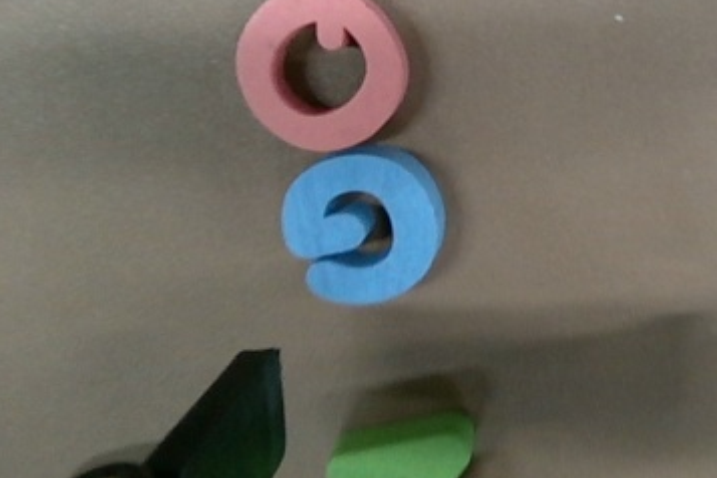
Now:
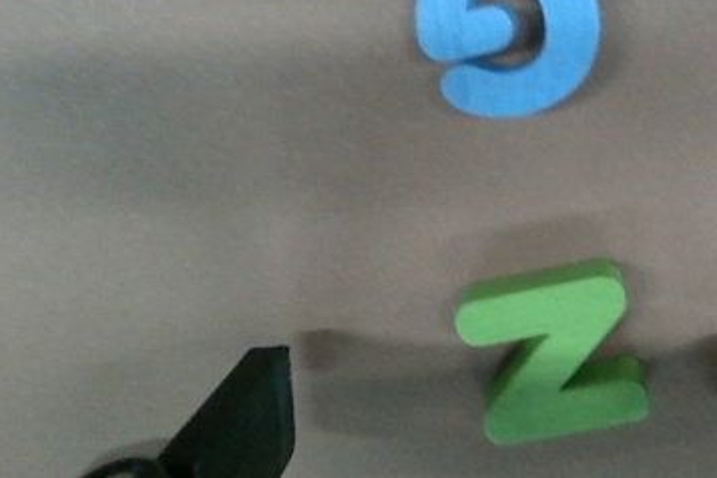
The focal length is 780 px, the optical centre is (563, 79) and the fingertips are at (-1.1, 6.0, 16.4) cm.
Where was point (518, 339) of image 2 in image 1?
out of view
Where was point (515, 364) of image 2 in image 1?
out of view
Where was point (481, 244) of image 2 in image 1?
[350, 400]
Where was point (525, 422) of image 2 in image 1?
out of view
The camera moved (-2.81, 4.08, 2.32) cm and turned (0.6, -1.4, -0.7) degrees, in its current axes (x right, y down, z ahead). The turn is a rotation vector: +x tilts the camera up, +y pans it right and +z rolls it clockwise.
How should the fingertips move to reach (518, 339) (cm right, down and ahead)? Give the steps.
Same point in image 1: out of view, so can't triangulate
Depth by eye ≈ 15.0 cm
Right of the camera = (x - centre x) * depth / focal length = (518 - 563) * 15.0 / 780 = -0.9 cm
Down from the camera = (y - centre y) * depth / focal length = (339 - 79) * 15.0 / 780 = 5.0 cm
Offset = (right, down, depth) - fingertips = (-0.9, 5.0, 15.0) - (-1.1, 6.0, 16.4) = (0.2, -1.0, -1.4) cm
Between the fingers? maybe
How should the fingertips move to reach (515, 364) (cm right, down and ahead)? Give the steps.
Same point in image 1: out of view, so can't triangulate
Depth by eye ≈ 14.6 cm
Right of the camera = (x - centre x) * depth / focal length = (515 - 563) * 14.6 / 780 = -0.9 cm
Down from the camera = (y - centre y) * depth / focal length = (364 - 79) * 14.6 / 780 = 5.3 cm
Offset = (right, down, depth) - fingertips = (-0.9, 5.3, 14.6) - (-1.1, 6.0, 16.4) = (0.2, -0.7, -1.8) cm
Between the fingers? yes
